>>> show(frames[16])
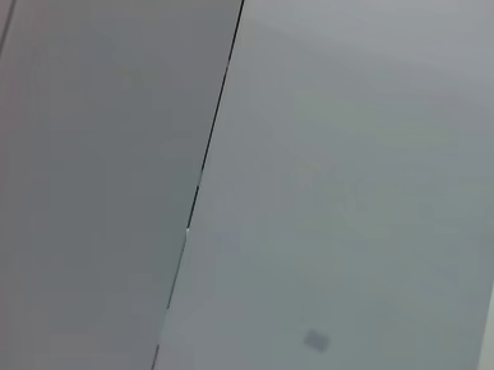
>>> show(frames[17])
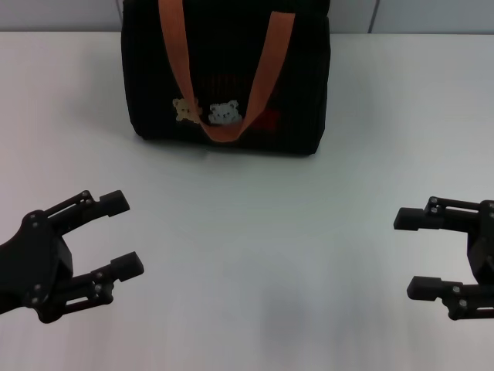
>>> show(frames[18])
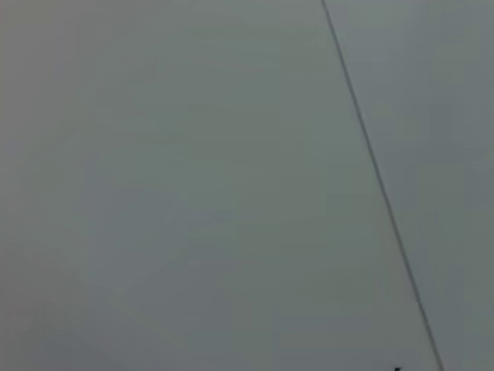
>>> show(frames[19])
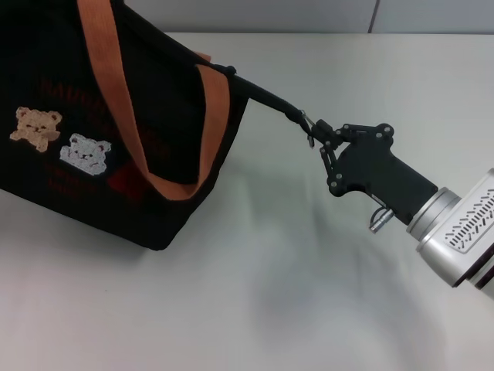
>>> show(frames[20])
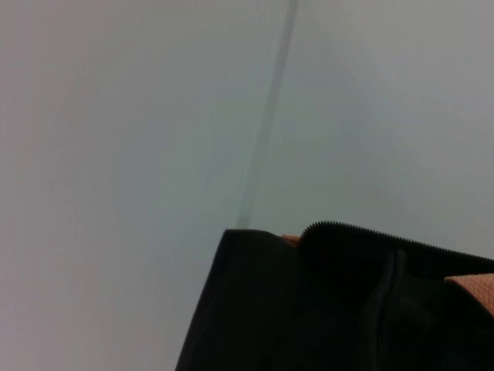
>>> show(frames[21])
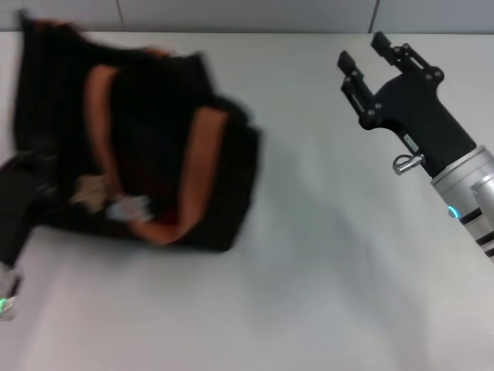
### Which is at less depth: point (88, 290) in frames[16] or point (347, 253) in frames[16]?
Point (88, 290) in frames[16]

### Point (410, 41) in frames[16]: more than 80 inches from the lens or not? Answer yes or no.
No

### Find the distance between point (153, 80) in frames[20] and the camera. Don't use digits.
Twenty-one inches

